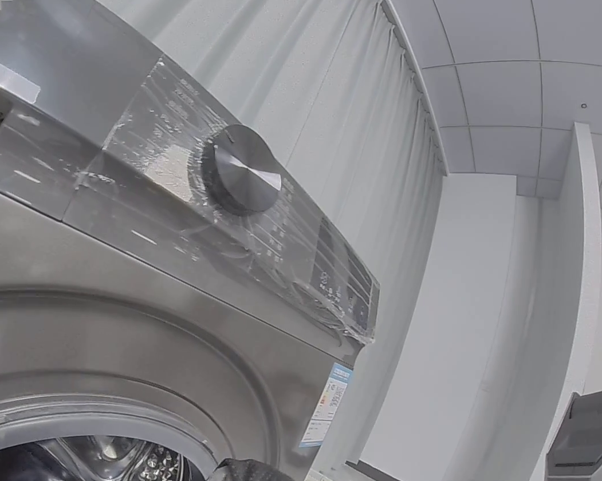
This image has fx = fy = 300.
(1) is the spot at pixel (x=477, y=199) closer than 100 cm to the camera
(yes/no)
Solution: No.
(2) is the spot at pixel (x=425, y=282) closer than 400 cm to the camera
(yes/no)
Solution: Yes.
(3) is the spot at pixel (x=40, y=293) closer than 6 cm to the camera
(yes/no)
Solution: No.
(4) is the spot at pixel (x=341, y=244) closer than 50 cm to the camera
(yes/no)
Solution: Yes.
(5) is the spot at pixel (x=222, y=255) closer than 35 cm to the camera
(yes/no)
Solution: Yes.
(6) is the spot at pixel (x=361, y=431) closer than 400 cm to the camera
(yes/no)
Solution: Yes.
